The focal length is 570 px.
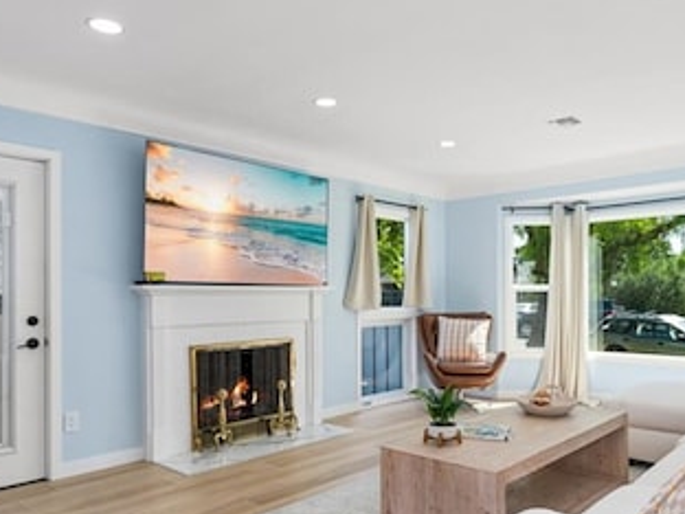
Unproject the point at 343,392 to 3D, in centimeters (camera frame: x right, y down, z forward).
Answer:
(3, 125, 515)

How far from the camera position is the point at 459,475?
7.01ft

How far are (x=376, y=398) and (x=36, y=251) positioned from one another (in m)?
3.24

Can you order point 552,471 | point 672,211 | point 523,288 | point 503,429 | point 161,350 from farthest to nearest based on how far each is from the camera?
point 523,288 > point 672,211 > point 161,350 > point 552,471 > point 503,429

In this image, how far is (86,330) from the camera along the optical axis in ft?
11.9

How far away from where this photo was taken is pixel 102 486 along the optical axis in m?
3.29

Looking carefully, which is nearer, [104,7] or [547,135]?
[104,7]

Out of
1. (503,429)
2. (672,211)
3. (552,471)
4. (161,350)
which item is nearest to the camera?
(503,429)

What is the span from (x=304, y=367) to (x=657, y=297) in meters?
3.28

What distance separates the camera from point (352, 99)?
361cm

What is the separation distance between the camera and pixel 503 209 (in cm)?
588

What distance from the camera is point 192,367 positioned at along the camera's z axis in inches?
155

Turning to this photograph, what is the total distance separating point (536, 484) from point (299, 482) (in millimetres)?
1330

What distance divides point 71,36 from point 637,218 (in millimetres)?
4685

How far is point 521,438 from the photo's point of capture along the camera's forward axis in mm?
2464

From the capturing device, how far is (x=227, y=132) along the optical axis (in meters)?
4.27

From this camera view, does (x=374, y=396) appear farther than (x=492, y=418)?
Yes

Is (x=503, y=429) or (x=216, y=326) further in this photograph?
(x=216, y=326)

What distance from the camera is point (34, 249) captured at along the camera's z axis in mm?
3512

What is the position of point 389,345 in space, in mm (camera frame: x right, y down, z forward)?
(508, 925, 5757)

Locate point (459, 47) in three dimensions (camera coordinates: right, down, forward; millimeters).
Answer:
(585, -1007, 2805)

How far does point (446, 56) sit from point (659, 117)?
1846mm

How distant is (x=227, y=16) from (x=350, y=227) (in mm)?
2901
